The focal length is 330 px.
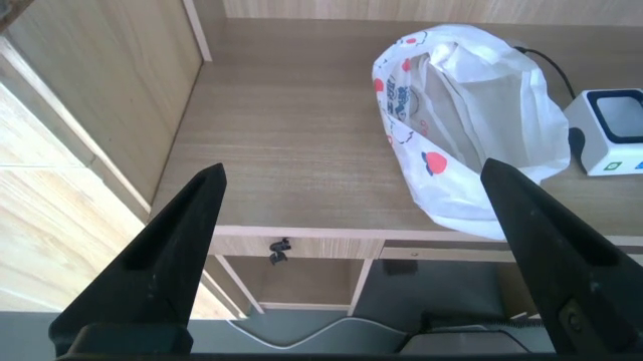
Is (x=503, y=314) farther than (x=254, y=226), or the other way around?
(x=503, y=314)

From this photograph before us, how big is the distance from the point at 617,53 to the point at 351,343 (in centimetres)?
94.0

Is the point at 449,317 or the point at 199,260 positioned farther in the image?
the point at 449,317

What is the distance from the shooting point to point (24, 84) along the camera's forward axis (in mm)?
254

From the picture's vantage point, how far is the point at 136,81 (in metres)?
0.39

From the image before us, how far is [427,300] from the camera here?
1057 mm

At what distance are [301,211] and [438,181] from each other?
171 mm

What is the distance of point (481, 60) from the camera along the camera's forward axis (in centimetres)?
52.2

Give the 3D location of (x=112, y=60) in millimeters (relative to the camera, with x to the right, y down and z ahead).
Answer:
(-221, -135, 345)

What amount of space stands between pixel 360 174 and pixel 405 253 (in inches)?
6.34

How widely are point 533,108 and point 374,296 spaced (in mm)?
777

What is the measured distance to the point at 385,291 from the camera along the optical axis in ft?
3.50

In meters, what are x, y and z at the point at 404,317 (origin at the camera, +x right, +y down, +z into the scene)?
(0.259, 0.405, 1.029)

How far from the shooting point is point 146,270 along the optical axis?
81mm

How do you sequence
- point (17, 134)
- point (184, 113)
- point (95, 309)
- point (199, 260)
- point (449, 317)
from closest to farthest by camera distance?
point (95, 309) → point (199, 260) → point (17, 134) → point (184, 113) → point (449, 317)

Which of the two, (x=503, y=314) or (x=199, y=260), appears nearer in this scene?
(x=199, y=260)

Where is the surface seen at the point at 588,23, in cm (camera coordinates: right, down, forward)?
(54.3, -33.5, 66.5)

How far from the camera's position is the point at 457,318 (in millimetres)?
1041

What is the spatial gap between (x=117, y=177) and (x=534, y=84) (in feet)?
1.79

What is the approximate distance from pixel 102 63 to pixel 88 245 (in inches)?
11.35

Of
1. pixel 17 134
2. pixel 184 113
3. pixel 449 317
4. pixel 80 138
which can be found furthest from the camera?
pixel 449 317

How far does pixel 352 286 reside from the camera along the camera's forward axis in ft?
2.84

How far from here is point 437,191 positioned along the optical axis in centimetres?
37.6
